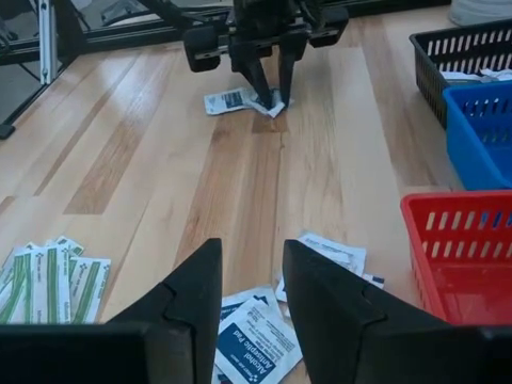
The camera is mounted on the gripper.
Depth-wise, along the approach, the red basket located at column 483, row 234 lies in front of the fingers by 9 cm.
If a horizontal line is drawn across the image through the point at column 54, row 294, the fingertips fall above it.
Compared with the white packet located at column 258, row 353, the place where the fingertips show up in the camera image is higher.
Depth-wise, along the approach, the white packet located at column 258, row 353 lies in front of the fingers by 6 cm.
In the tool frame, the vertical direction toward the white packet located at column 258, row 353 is down.
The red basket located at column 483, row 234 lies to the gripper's right.
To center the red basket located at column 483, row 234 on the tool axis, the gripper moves 15 cm right and 4 cm down.
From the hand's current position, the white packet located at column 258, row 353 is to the right.
